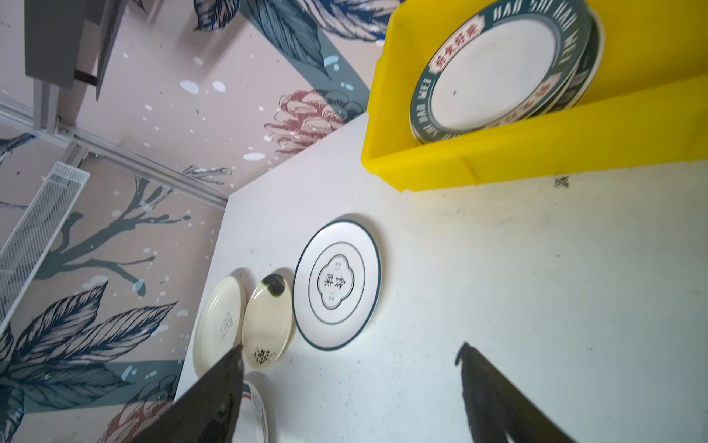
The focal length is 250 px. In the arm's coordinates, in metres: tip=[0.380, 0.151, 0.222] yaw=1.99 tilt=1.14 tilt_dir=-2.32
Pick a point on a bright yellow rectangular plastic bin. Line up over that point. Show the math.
Bright yellow rectangular plastic bin: at (638, 122)
Spot straight below the gripper: (494, 366)
Gap right in the picture ≈ 0.141 m
Gap up in the picture ≈ 0.125 m
Picture right, in the arm's axes = (cos(yaw), sin(yaw)) = (cos(1.99), sin(1.99)) = (-0.407, 0.913)
Picture up, in the arm's axes = (-sin(yaw), cos(yaw)) = (-0.913, -0.407)
Move = gap right × picture right + gap up × picture up = 0.141 × (-0.407, 0.913) + 0.125 × (-0.913, -0.407) = (-0.172, 0.078) m
Target = tip + move = (0.380, 0.151) + (-0.172, 0.078) = (0.208, 0.229) m
Distance to move = √((-0.172)² + 0.078²) = 0.189 m
Lined up already (within 0.02 m)? 0.189 ≥ 0.02, so no
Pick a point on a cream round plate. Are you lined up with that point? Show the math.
Cream round plate: at (269, 309)
Spot straight below the gripper: (494, 366)
Gap right in the picture ≈ -0.375 m
Gap up in the picture ≈ 0.096 m
Picture right, in the arm's axes = (cos(yaw), sin(yaw)) = (cos(1.99), sin(1.99)) = (-0.407, 0.913)
Picture up, in the arm's axes = (-sin(yaw), cos(yaw)) = (-0.913, -0.407)
Move = gap right × picture right + gap up × picture up = -0.375 × (-0.407, 0.913) + 0.096 × (-0.913, -0.407) = (0.065, -0.381) m
Target = tip + move = (0.380, 0.151) + (0.065, -0.381) = (0.445, -0.230) m
Distance to move = √(0.065² + (-0.381)²) = 0.387 m
Lined up (within 0.02 m)? 0.387 ≥ 0.02, so no
